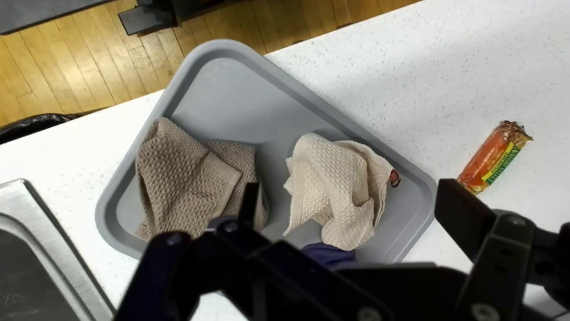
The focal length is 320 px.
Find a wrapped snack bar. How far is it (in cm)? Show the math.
Position in the image: (494, 156)
Edge pixels: (481, 145), (505, 167)
Size in pixels = √((505 - 481)² + (167 - 145)²) = 33 px
True size ≈ 4.5 cm
Distance = focal length × true size / size in pixels = 320 × 4.5 / 33 = 43.6 cm
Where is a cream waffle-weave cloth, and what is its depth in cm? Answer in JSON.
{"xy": [334, 187], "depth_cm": 36.3}
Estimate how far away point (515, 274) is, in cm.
8.0
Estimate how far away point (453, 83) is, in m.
0.453
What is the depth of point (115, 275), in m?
0.442
